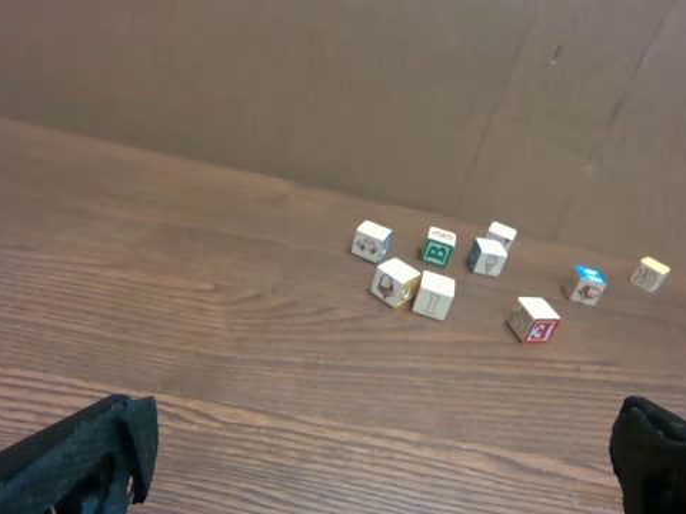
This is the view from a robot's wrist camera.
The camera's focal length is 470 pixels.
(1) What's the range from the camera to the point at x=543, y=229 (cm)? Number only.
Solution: 63.6
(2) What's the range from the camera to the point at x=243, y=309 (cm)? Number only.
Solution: 37.5
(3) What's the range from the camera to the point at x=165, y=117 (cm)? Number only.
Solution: 59.7
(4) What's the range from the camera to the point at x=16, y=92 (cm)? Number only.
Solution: 59.5
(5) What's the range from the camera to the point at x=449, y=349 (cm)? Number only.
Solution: 38.5
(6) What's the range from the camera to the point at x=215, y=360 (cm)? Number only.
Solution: 32.3
